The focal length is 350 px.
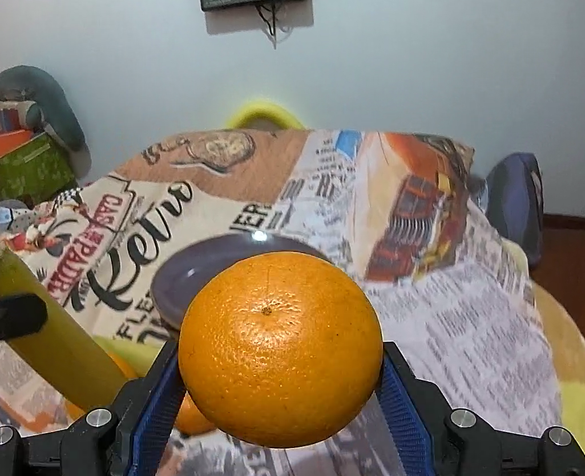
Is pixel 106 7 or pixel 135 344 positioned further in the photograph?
pixel 106 7

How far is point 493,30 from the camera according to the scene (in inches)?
41.45

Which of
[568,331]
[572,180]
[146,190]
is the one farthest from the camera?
[572,180]

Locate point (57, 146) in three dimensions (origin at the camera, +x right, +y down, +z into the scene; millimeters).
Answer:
(-1121, -463, 1395)

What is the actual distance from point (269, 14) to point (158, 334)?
1.255 metres

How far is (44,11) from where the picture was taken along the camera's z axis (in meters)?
1.109

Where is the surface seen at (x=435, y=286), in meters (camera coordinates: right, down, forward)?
(0.152, 0.049, 0.353)

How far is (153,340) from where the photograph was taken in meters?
0.312

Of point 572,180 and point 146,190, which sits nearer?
point 146,190

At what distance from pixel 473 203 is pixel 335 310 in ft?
1.762

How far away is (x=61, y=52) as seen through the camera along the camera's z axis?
1.232 meters

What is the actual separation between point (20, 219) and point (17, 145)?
86.8 centimetres

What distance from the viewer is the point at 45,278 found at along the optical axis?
375mm

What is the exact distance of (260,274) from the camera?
103mm

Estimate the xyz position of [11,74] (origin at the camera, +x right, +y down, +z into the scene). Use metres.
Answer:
(-1.314, -0.816, 1.143)

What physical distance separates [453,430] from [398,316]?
0.865 feet

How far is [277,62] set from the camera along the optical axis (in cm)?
125.6

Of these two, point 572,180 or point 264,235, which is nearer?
point 264,235

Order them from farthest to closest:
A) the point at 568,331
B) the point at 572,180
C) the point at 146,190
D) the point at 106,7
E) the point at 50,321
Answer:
the point at 572,180, the point at 106,7, the point at 146,190, the point at 568,331, the point at 50,321

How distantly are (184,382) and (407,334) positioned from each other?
25.3cm

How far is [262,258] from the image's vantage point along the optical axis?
11.1 cm

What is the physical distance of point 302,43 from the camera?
1.207 m

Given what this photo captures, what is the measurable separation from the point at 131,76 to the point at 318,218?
129.0 centimetres
